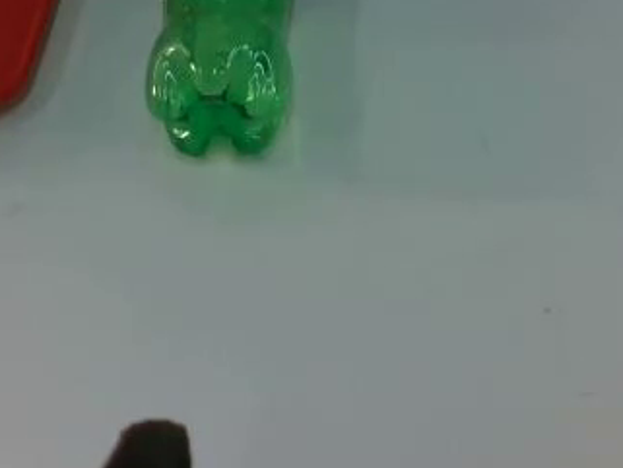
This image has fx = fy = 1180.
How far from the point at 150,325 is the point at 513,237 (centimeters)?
14.9 cm.
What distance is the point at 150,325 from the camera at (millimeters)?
457 mm.
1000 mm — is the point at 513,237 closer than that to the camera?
Yes.
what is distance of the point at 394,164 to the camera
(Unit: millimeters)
506 mm.
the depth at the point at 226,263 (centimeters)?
47.5 cm.
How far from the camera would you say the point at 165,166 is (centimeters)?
50.7 cm.
